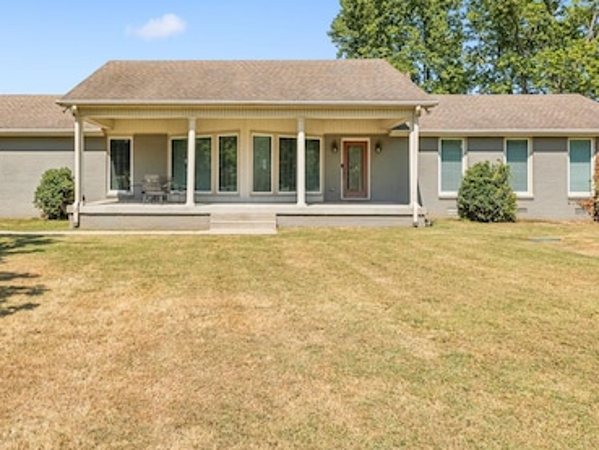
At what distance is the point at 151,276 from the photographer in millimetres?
7294

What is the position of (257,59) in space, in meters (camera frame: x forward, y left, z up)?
(17.29, 1.56, 6.01)

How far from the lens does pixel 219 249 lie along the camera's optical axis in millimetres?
9977

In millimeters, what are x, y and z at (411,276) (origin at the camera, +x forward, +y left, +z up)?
(7874, -1641, -754)

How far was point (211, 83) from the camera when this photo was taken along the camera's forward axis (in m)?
14.7

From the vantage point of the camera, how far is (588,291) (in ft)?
23.7

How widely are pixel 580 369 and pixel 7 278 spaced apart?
22.8 ft

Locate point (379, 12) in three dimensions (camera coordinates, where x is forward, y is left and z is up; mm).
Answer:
(30634, -4845, 13337)

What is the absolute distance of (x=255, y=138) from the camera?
610 inches

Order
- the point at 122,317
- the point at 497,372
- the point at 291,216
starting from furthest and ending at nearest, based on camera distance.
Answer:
the point at 291,216 → the point at 122,317 → the point at 497,372

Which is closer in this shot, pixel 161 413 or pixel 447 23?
pixel 161 413

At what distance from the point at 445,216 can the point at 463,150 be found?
237 centimetres

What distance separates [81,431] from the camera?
9.98ft

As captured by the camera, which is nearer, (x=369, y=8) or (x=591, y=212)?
(x=591, y=212)

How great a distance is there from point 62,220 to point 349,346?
13.0 metres

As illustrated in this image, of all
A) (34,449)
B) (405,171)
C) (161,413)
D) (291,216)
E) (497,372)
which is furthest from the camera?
(405,171)

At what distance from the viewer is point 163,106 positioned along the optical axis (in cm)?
1304

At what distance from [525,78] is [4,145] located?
29241 mm

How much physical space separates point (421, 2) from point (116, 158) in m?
22.9

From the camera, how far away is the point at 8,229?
12404 millimetres

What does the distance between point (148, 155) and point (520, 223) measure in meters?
12.0

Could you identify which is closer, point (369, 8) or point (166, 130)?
point (166, 130)

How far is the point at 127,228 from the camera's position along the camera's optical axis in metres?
12.9
